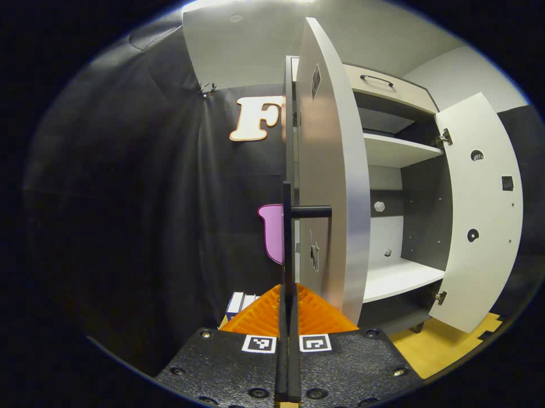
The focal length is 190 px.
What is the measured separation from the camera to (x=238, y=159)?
2.568ft

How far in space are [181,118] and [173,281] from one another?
0.71 metres

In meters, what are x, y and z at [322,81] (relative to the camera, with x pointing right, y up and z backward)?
(0.045, 0.135, -0.132)

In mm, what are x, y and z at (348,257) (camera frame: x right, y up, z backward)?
(48, -39, -102)

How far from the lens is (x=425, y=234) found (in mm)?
461

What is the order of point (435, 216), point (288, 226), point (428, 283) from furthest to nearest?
1. point (435, 216)
2. point (428, 283)
3. point (288, 226)

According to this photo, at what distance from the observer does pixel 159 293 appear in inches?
17.26

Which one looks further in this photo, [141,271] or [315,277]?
[141,271]

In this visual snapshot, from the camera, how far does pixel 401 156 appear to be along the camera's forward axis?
0.47 meters

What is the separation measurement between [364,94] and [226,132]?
639mm

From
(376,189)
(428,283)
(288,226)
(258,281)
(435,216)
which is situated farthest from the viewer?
(258,281)

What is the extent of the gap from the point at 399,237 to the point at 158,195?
925mm

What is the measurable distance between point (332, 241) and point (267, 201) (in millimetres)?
655

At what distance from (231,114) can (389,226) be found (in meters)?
0.94

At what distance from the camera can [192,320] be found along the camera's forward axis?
54.3cm

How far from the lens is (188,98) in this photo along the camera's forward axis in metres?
0.61

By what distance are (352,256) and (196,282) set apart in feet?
2.47

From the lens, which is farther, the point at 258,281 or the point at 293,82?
the point at 258,281

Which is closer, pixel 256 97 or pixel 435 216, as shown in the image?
pixel 435 216

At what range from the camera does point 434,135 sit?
36.8 centimetres

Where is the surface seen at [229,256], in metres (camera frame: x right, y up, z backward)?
(-0.197, -0.267, -0.773)

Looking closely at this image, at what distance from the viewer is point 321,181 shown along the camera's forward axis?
169mm

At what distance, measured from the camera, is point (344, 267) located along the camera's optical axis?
104 mm
